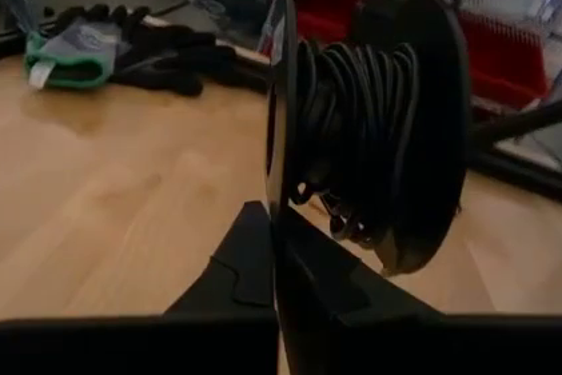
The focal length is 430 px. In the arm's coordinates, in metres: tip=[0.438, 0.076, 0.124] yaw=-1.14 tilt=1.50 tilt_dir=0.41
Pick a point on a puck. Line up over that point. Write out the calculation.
Puck: pixel (367, 134)
Going straight down, the gripper lands at: (276, 224)
Error right in the image ≈ 0.011 m
Error up in the image ≈ -0.002 m
Image right, in the arm's axes = (cos(yaw), sin(yaw)) = (cos(-1.14), sin(-1.14)) = (0.418, -0.909)
Image up, in the arm's axes = (-sin(yaw), cos(yaw)) = (0.909, 0.418)
Move = error right × image right + error up × image up = 0.011 × (0.418, -0.909) + (-0.002) × (0.909, 0.418) = (0.003, -0.011) m
New position = tip + move = (0.438, 0.076) + (0.003, -0.011) = (0.441, 0.065) m
Distance to move = √(0.003² + (-0.011)²) = 0.011 m
Already lined up (within 0.02 m)? 0.011 < 0.02, so yes
